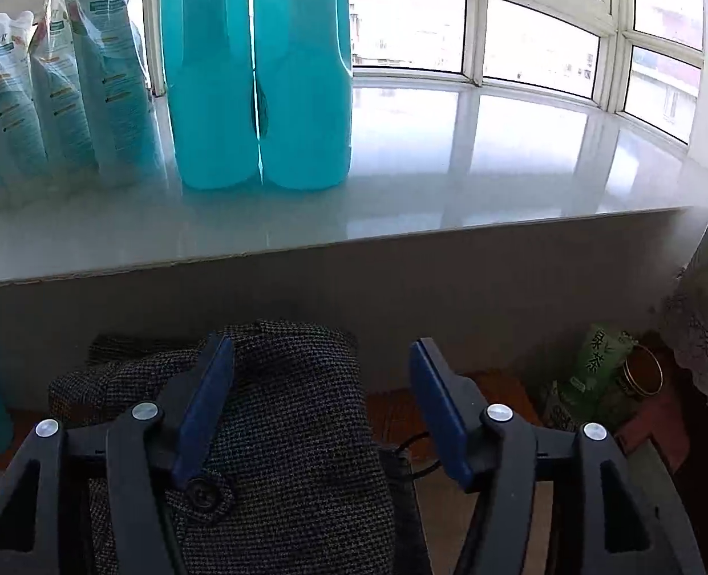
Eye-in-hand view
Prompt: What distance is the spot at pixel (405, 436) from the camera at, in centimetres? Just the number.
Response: 32.0

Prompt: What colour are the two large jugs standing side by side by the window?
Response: The two large jugs are turquoise blue.

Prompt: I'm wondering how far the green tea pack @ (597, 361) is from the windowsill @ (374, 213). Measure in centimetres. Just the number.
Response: 31.4

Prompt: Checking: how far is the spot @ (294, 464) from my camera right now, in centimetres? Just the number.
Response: 15.5

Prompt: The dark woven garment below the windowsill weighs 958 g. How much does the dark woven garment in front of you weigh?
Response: The dark woven garment weighs 958 g.

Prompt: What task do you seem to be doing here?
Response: I seem to be reaching toward a dark woven garment below the windowsill, perhaps to pick it up.

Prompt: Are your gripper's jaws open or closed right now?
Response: The gripper's jaws are open.

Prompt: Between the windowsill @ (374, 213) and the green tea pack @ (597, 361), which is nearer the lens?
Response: windowsill

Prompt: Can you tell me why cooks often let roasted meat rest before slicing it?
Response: Resting helps the meat keep more of its juices when it is sliced.

